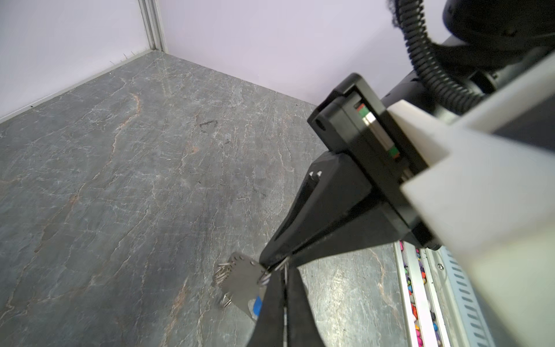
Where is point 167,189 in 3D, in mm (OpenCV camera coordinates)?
(-184, 28, 317)

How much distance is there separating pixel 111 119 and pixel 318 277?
0.47m

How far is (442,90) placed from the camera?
0.10m

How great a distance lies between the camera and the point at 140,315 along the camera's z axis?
0.714 feet

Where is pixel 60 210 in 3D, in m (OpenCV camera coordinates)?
(-0.302, 0.050, 0.266)

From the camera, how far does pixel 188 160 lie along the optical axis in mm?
363

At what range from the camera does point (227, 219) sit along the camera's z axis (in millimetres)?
308

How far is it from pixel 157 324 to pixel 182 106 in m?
0.40

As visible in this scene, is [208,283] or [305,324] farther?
[208,283]

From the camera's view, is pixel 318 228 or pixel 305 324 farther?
pixel 318 228

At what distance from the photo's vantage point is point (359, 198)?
9.6 centimetres

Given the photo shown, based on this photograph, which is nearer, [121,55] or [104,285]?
[104,285]

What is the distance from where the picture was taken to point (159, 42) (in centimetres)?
62.1

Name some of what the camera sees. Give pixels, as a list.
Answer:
- keyring [240, 280]

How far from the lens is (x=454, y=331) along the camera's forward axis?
0.28m

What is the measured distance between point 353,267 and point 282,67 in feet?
1.71

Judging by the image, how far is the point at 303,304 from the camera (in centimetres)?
7.1

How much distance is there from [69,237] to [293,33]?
59.0 centimetres
